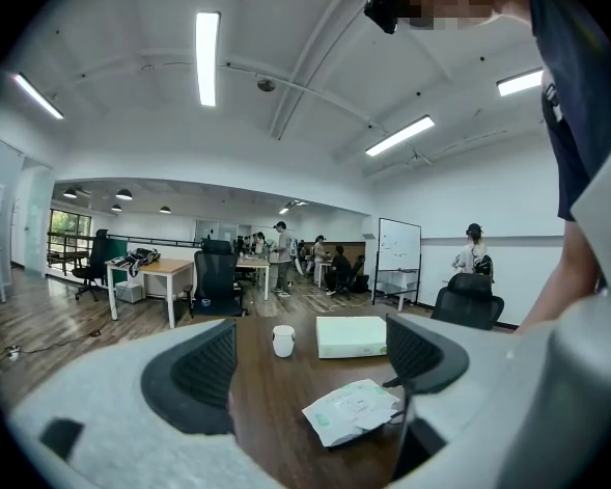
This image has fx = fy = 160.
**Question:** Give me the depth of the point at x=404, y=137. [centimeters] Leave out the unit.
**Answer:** 180.4

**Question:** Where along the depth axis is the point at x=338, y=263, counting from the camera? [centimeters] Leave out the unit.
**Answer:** 359.2

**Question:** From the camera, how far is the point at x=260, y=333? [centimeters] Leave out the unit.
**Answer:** 61.5

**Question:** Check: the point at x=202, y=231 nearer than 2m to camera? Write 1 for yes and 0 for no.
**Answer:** 0

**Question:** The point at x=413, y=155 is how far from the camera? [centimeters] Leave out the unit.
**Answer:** 266.3

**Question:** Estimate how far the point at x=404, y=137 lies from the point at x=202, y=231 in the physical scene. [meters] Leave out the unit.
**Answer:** 5.265

